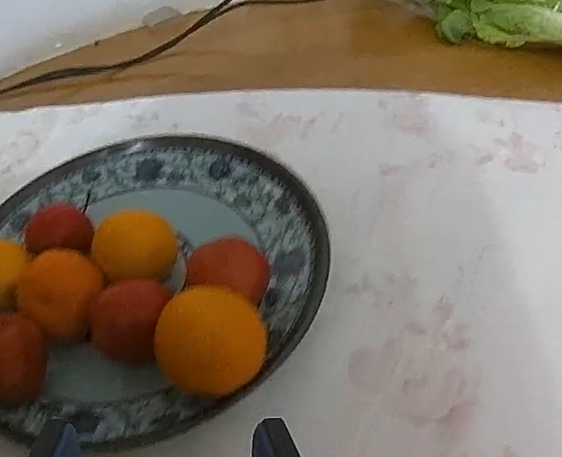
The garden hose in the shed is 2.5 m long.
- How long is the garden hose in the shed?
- 2.5 m
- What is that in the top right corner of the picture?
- It is a leafy green vegetable that looks like lettuce.
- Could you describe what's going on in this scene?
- A patterned plate of red and orange round fruit sits on a pale cloth with a faded pink floral print. Behind the cloth is a brown wooden surface with a dark cable and some leafy greens. Two dark gripper tips poke in at the bottom edge.
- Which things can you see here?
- I can see red and orange fruit, a patterned plate, a floral cloth, a wooden surface, a dark cable, leafy greens and two gripper tips.
- Does the point at x=90, y=228 or the varnished orange wooden tabletop near x=329, y=36 sit farther from the camera?
- the varnished orange wooden tabletop near x=329, y=36
- Let me know the depth of the round blue-and-white ceramic plate near x=252, y=190.
- ~23.8 centimetres
- Is the blue-patterned ceramic plate near x=297, y=214 more remote from the camera than the smooth pale floral cloth near x=531, y=327?
- yes
